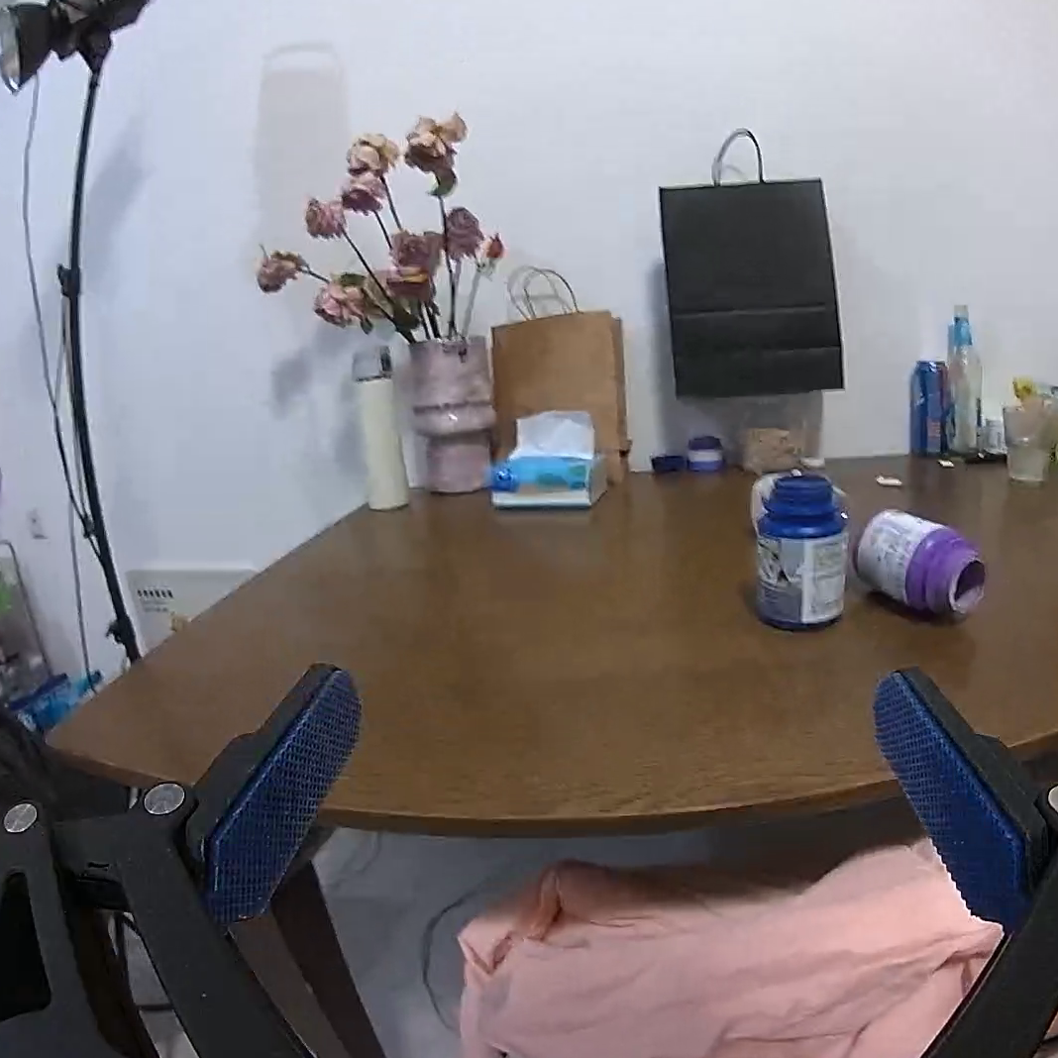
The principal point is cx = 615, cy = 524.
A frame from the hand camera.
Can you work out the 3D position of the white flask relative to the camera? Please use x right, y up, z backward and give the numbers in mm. (-331, 86, -828)
